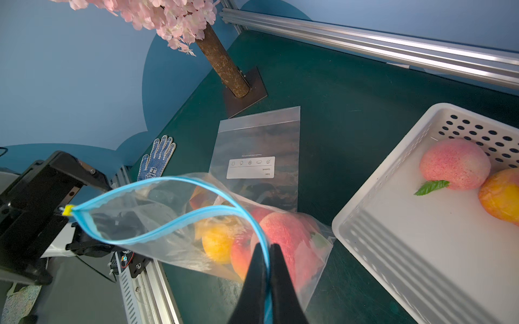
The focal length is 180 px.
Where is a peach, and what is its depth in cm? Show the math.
Pixel: (455, 161)
Edges: (449, 182), (465, 140)
Span in pixels = √((465 − 449)² + (182 − 140)²) = 45 px
Physical span ≈ 6.4 cm
Distance = focal length × physical span / span in pixels = 180 × 6.4 / 45 = 25.6 cm
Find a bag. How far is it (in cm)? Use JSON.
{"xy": [256, 145], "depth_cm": 50.7}
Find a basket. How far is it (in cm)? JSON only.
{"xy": [435, 249], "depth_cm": 27.9}
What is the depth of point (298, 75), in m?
0.54
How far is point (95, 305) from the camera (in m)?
0.54
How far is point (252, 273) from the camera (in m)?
0.08
